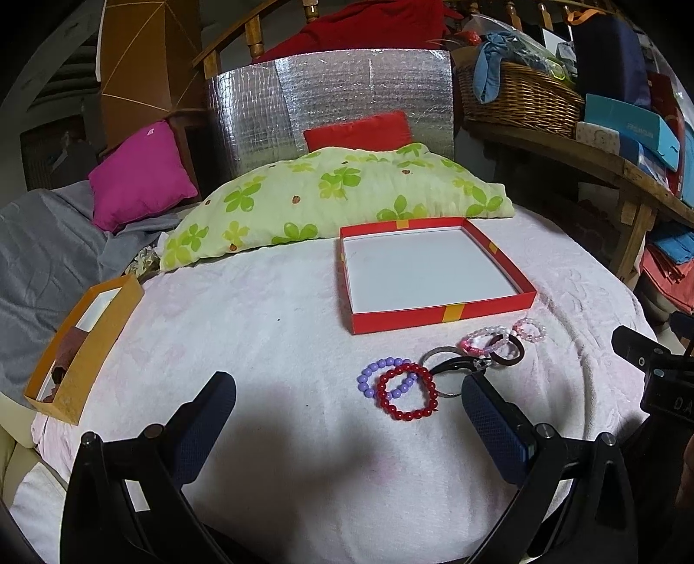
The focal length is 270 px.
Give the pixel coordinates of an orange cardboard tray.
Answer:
(83, 343)

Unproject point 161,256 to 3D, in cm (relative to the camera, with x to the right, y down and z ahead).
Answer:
(-47.8, -10.6, 55.8)

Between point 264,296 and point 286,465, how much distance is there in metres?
0.274

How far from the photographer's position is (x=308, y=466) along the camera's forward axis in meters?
0.208

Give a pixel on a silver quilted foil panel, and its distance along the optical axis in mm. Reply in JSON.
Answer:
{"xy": [330, 100], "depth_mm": 853}

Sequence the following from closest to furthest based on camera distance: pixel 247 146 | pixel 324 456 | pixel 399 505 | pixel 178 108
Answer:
pixel 399 505 < pixel 324 456 < pixel 178 108 < pixel 247 146

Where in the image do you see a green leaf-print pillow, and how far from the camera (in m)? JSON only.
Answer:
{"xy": [338, 200], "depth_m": 0.546}

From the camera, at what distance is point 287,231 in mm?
542

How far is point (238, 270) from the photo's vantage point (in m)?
0.498

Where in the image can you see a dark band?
(510, 352)

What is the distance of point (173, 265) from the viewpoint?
0.538 metres

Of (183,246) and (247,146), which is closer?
(183,246)

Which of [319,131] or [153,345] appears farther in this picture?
[319,131]

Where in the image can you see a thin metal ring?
(432, 353)

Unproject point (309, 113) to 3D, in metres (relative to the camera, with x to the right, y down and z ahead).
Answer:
(-0.153, -0.747, 0.886)

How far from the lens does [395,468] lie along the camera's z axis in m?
0.200

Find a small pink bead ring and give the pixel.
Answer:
(530, 329)

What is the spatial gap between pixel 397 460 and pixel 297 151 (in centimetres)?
112.2

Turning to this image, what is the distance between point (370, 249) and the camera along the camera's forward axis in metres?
0.484

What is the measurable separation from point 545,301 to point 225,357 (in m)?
0.473

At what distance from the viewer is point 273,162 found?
1007 mm

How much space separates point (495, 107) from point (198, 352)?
0.973 m

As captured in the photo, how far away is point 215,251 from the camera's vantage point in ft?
1.787
